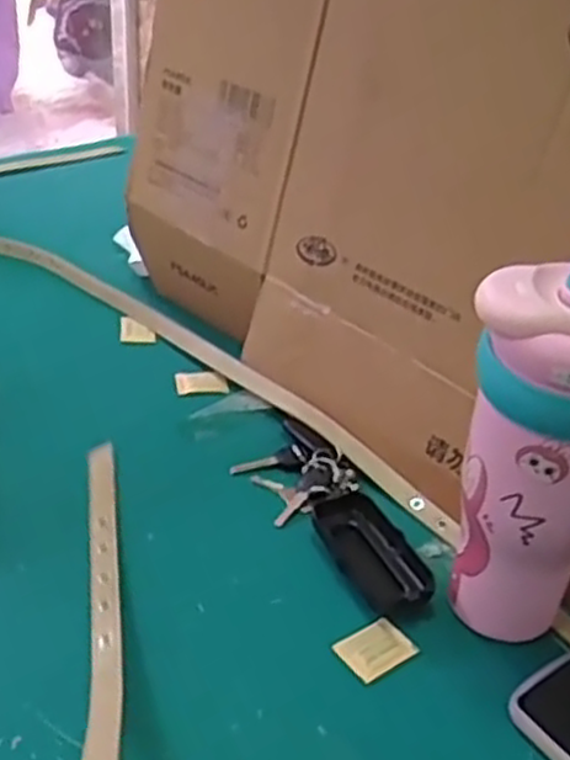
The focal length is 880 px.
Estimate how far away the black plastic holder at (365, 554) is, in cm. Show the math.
Opposite edges: (329, 497), (415, 610)
True size ≈ 10.6 cm
Apparent size = √((415 − 329)² + (610 − 497)²) = 142 px
Distance from the camera = focal length × true size / apparent size = 880 × 10.6 / 142 = 65.7 cm
